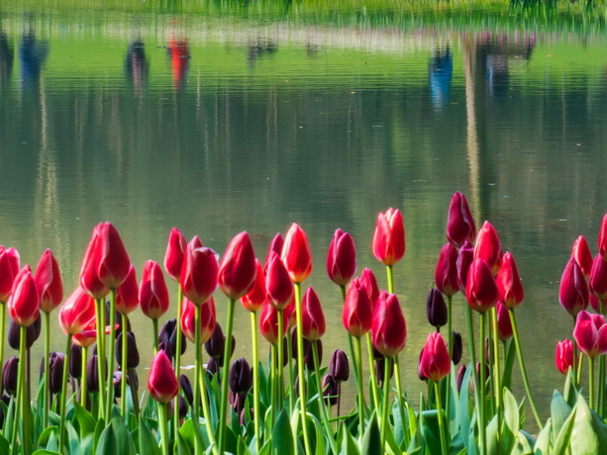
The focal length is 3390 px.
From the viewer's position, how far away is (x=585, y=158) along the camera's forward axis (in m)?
20.6

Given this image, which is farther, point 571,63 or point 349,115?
point 571,63

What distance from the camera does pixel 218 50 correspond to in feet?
116

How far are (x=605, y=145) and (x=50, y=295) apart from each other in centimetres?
1623

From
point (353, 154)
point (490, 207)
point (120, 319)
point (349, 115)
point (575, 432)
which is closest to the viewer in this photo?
point (575, 432)

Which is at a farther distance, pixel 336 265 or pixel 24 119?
pixel 24 119

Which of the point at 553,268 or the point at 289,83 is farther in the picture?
the point at 289,83

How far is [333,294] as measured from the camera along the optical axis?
1330cm

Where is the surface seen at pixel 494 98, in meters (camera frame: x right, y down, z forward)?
(1.52, -1.03, 27.01)

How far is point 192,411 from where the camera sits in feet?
20.9

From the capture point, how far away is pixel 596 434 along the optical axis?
5626 mm

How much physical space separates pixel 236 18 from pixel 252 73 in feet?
48.1

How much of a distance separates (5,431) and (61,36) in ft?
107

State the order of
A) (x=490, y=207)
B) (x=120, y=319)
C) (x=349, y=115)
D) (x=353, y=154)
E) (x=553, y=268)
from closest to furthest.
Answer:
(x=120, y=319)
(x=553, y=268)
(x=490, y=207)
(x=353, y=154)
(x=349, y=115)

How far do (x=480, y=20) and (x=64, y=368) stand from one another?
125 feet

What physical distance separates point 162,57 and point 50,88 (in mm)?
5508

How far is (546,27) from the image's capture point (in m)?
42.1

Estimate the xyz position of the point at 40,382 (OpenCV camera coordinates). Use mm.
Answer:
(-550, 324, 7076)

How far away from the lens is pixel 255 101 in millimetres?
26581

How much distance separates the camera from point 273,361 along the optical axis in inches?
266

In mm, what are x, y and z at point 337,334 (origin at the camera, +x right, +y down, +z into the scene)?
(117, 373, 11799)

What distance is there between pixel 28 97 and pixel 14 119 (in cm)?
268

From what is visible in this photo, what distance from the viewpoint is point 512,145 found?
21762mm
